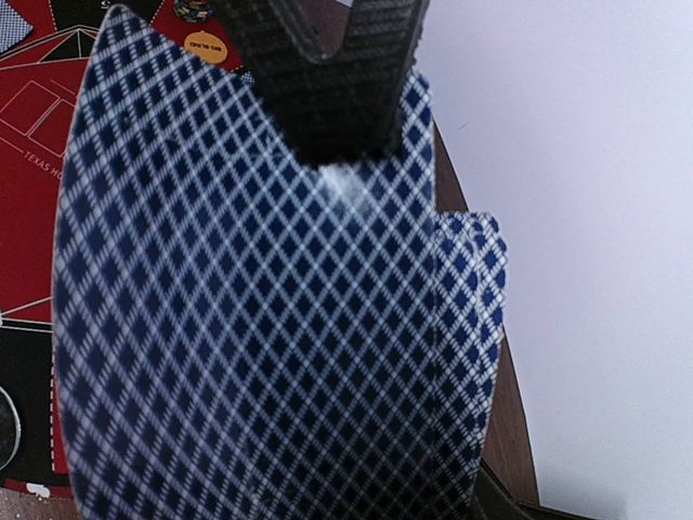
How far does the camera sit from the point at (x=545, y=405) (centimetres)? Answer in JSON. -> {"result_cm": 46.2}
Roughly how far is the point at (x=75, y=92) from the point at (x=332, y=36) in the actual scene (centimetres)? Answer in JSON. -> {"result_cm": 37.8}
how far away is the point at (x=527, y=93) from the point at (x=499, y=156)
(Unit: centimetres) Answer in JSON. -> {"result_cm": 10.9}
How far from the camera would you say the point at (x=531, y=70) is (centimetres)? Answer in JSON. -> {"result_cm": 46.0}
